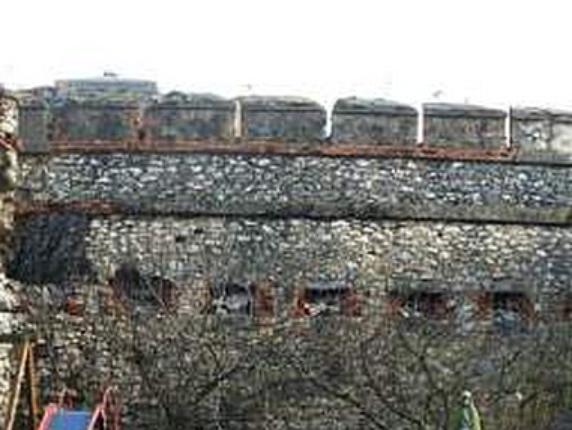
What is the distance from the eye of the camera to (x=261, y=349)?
31666 mm

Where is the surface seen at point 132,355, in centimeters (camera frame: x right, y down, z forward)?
(-215, 197, 3146)

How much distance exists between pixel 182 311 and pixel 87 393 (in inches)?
69.1

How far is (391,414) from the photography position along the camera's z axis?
31668mm

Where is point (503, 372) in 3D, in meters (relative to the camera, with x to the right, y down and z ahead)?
(3.09, 2.23, 31.76)

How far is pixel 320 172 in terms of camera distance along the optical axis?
3225 centimetres

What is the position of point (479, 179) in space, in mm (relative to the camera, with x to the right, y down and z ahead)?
(2843, -518, 32910)

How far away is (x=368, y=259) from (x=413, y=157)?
164cm

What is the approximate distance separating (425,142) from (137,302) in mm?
4841

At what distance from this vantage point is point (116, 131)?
31980 millimetres

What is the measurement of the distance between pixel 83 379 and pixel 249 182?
12.0 feet

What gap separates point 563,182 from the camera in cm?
3343

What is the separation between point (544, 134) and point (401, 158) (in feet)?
7.71

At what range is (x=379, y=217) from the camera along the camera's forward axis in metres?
32.4

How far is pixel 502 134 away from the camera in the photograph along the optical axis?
1304 inches

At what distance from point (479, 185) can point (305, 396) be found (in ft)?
13.4

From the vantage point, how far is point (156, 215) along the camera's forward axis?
31.9m

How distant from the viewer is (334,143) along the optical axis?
1274 inches
